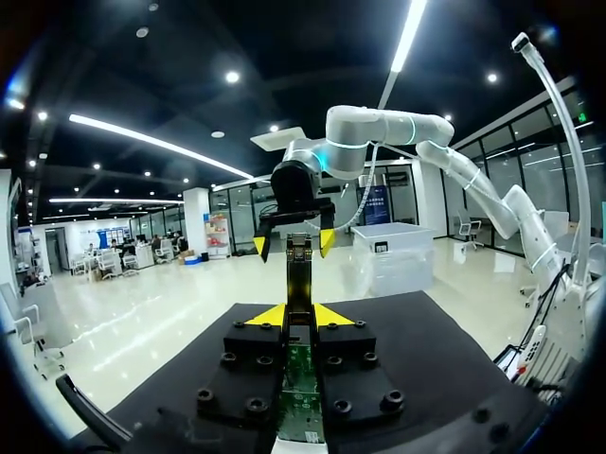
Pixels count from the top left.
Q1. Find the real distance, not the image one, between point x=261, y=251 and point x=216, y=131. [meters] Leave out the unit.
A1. 3.38

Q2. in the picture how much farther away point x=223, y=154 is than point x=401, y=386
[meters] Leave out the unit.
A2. 3.69

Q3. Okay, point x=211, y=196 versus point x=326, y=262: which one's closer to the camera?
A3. point x=326, y=262

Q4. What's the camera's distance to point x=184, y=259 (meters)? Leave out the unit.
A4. 5.19

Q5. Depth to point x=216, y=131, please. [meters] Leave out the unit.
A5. 2.85

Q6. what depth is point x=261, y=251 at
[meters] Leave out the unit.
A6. 0.30

